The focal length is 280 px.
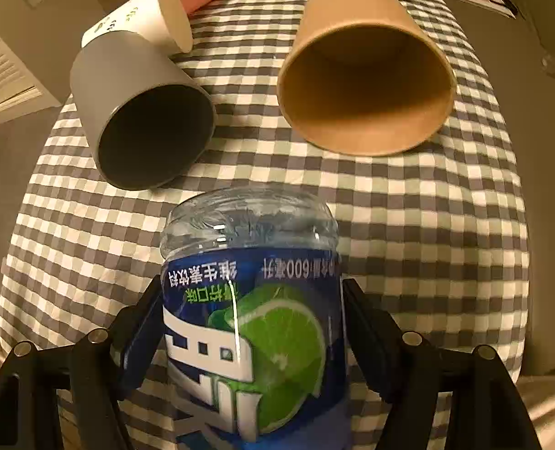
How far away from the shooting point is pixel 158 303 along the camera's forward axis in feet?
0.308

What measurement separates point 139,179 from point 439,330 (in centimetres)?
18.8

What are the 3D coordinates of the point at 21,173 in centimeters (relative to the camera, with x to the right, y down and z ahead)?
(-107.7, -20.1, 80.6)

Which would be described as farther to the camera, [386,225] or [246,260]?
[386,225]

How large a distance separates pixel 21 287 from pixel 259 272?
8.10 inches

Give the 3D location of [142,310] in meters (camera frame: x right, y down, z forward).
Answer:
(-0.046, 0.030, 0.086)

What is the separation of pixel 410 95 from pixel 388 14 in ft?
0.223

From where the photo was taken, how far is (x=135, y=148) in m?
0.157

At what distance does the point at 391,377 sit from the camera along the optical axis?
0.067 m

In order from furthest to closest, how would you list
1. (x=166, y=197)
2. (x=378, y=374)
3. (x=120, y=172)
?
(x=166, y=197)
(x=120, y=172)
(x=378, y=374)

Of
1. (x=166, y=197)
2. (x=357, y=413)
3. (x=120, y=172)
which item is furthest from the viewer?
(x=166, y=197)

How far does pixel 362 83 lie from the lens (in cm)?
16.7

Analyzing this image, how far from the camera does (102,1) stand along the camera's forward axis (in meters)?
0.922

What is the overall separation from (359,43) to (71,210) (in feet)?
0.763

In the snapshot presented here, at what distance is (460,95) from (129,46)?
0.232 meters

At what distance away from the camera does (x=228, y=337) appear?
0.072 metres

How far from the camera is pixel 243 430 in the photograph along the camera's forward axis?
65 millimetres

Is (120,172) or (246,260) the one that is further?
(120,172)

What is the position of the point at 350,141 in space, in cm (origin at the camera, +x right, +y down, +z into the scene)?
(4.4, -4.9, 15.8)

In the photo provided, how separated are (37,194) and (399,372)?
0.260 meters

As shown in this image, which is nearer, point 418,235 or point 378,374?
point 378,374

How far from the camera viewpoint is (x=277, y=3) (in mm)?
213

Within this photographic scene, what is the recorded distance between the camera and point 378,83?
0.536 ft
